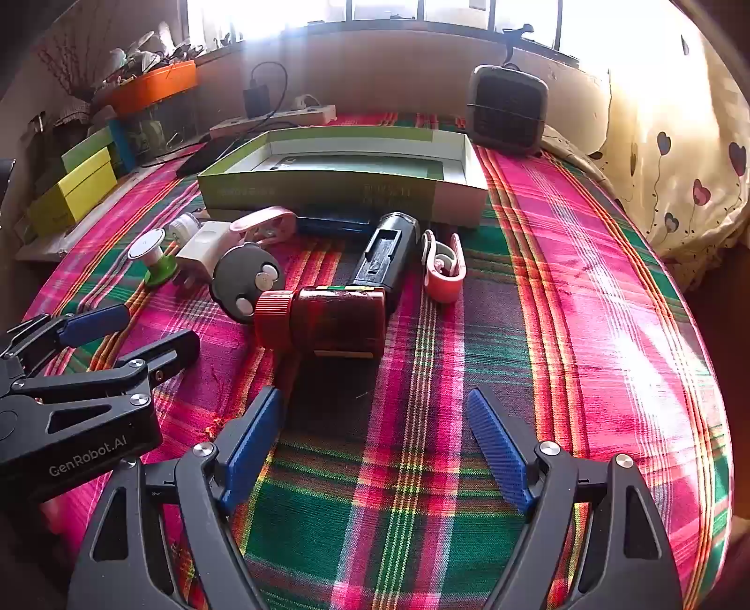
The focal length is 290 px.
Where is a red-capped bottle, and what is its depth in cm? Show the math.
Pixel: (324, 320)
Opposite edges: (319, 286), (319, 355)
Apparent size = 355 - 286 = 69 px
Actual size ≈ 3.0 cm
Distance from the camera = focal length * actual size / apparent size = 290 * 3.0 / 69 = 12.6 cm
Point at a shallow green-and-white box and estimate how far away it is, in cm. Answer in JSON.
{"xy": [441, 170], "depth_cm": 26.9}
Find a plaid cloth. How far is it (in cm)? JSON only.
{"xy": [376, 503], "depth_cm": 9.4}
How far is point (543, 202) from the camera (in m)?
0.246
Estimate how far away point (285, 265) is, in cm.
17.8
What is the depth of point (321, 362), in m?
0.134
